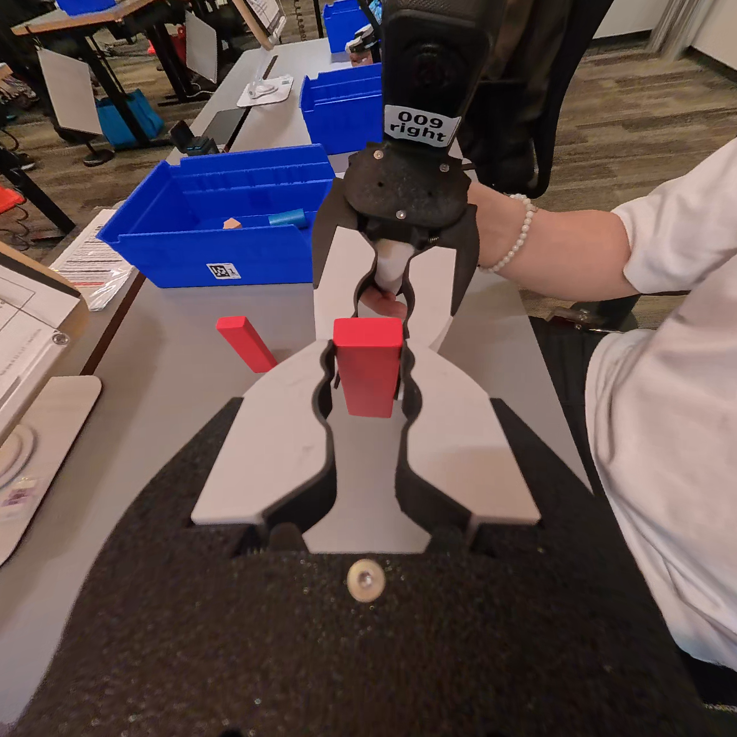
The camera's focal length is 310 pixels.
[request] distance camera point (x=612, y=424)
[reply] 33.1 cm.
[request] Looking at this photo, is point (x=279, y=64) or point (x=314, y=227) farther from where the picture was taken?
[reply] Point (x=279, y=64).
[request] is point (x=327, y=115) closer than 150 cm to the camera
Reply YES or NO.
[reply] YES.
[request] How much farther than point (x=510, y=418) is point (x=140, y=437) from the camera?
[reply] 27.5 cm.
